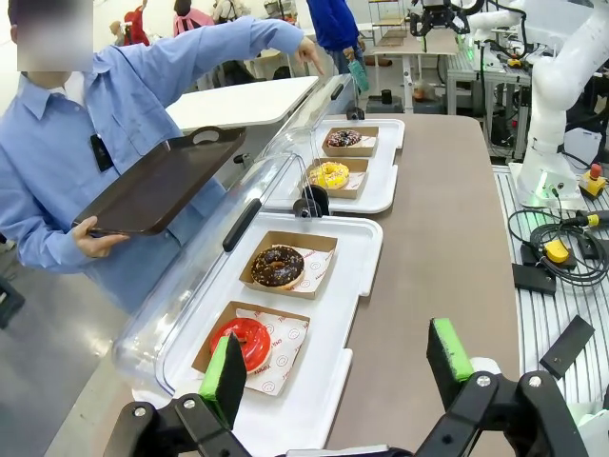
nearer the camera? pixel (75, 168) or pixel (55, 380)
pixel (75, 168)
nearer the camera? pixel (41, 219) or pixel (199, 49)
pixel (41, 219)
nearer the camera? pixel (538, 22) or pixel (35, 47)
pixel (35, 47)
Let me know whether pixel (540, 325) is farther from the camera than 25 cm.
yes
